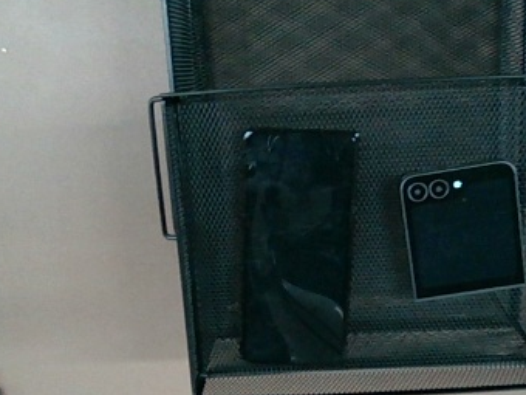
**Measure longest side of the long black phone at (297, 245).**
15.2 centimetres

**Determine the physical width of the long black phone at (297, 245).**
6.7 centimetres

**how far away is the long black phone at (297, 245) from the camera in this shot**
38.2 centimetres

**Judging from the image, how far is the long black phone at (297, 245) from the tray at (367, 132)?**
8.3 centimetres

